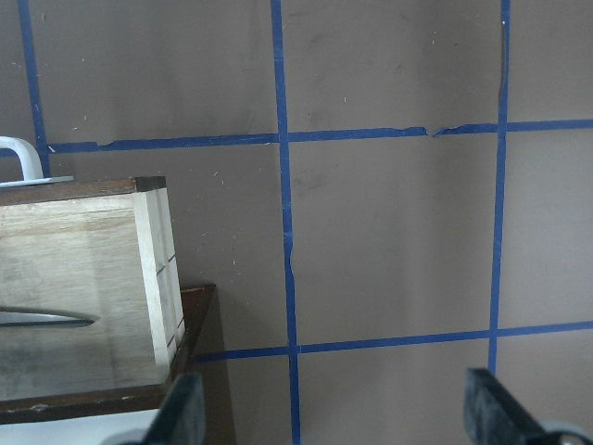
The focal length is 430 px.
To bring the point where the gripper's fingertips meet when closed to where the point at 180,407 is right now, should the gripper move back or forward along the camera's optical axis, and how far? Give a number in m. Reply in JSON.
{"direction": "back", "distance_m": 0.038}

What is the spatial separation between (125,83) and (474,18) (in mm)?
362

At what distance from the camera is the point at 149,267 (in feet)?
0.97

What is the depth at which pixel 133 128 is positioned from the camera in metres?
0.44

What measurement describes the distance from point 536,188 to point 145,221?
419 mm

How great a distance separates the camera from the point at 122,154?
0.44 meters

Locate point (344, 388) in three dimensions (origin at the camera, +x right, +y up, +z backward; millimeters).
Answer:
(55, -195, -508)

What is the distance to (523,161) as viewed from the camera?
475 millimetres

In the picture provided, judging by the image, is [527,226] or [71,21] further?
[527,226]

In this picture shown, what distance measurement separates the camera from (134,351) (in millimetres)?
326

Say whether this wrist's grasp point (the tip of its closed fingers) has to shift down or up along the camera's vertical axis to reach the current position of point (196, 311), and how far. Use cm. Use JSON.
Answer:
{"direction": "down", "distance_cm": 2.4}

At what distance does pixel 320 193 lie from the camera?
0.46 meters

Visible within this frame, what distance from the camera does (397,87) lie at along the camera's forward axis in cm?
45.0

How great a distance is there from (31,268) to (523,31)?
1.669 ft

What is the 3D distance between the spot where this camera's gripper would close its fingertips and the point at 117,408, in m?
0.17

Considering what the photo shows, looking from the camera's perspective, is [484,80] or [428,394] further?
[428,394]

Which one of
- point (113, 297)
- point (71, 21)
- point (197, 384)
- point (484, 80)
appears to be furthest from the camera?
point (484, 80)

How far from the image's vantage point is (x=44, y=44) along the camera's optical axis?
41.6 centimetres

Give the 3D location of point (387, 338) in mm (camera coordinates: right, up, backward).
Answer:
(105, -134, -502)

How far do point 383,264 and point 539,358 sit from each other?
0.23 metres

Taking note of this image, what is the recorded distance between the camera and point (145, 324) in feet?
1.06

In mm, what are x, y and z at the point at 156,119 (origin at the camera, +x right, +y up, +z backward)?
(-144, 106, -437)

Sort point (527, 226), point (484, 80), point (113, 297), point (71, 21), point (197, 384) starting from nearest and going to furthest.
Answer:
point (197, 384) < point (113, 297) < point (71, 21) < point (484, 80) < point (527, 226)

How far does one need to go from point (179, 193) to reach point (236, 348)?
185mm

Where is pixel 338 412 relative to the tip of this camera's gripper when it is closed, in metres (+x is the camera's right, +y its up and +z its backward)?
(0.037, -0.167, -0.353)

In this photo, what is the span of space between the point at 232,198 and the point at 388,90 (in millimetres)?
200

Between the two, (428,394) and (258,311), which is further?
(428,394)
